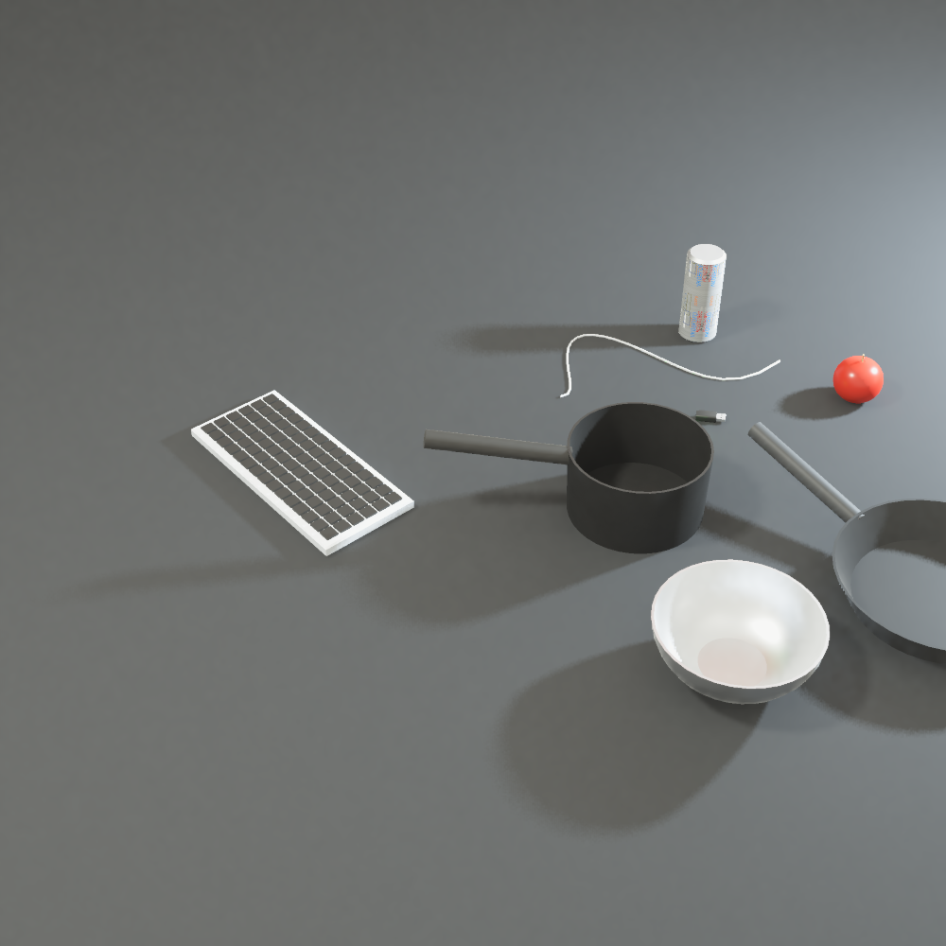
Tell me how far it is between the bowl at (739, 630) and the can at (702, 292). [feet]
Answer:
1.8
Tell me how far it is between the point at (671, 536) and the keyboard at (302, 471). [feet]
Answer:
1.5
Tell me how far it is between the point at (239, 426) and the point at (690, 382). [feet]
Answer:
2.0
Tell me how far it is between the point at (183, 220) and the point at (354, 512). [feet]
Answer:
2.7
